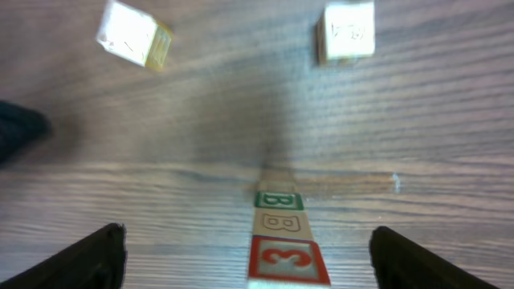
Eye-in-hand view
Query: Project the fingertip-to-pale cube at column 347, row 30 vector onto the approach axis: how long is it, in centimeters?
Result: 10.2 cm
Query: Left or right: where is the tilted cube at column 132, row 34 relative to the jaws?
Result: left
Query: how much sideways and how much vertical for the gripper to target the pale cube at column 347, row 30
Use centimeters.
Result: right by 5.6 cm, up by 6.8 cm
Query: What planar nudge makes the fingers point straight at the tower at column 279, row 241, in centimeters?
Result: right by 1.1 cm, down by 1.5 cm
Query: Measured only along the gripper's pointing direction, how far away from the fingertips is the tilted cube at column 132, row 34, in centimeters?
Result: 11.0 cm
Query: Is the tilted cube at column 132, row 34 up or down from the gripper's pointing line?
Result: up
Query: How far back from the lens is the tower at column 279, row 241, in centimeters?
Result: 11.3 cm
